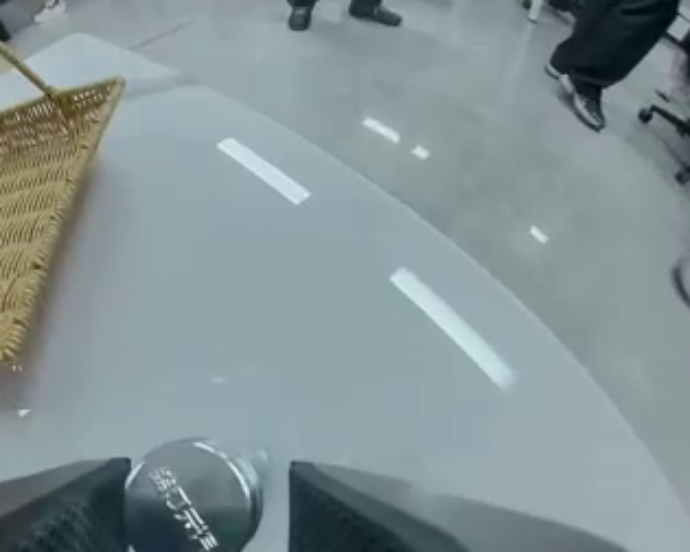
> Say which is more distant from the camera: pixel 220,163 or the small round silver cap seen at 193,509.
Pixel 220,163.
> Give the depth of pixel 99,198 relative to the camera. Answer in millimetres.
Maybe 192 millimetres.
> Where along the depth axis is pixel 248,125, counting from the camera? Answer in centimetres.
I'd say 24.5 centimetres.
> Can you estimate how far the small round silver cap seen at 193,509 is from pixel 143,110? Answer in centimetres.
Looks like 32.0 centimetres.
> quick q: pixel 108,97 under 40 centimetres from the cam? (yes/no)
Yes.
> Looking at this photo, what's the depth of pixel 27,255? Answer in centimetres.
Approximately 13.5 centimetres.
